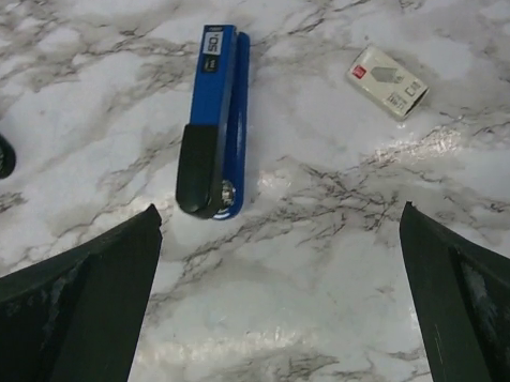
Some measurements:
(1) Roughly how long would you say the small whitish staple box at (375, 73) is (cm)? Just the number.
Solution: 5.5
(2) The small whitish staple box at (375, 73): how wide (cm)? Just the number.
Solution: 3.3
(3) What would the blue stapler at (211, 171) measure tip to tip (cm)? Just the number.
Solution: 14.3
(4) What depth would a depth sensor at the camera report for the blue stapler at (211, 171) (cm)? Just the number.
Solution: 29.0
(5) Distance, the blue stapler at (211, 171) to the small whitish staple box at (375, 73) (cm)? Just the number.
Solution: 13.9
